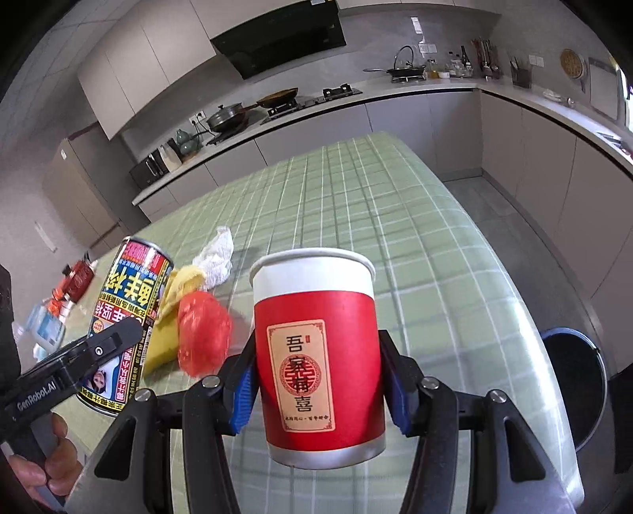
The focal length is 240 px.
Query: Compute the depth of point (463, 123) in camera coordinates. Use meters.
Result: I'd estimate 1.255 meters.
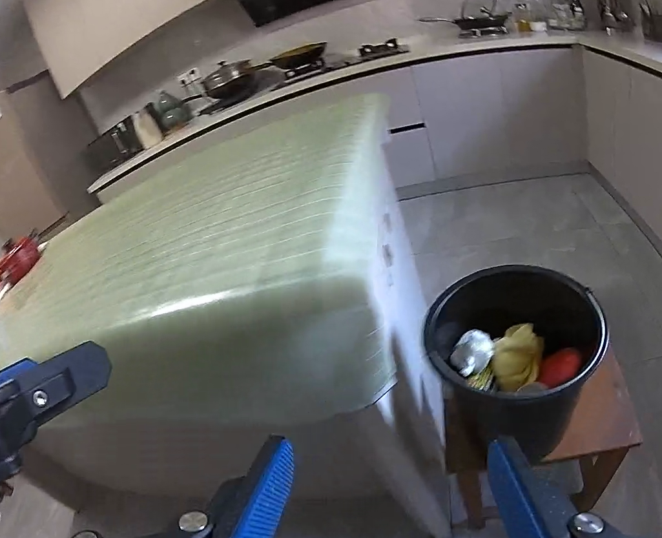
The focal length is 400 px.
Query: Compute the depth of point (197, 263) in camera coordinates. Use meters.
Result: I'd estimate 0.430 meters.
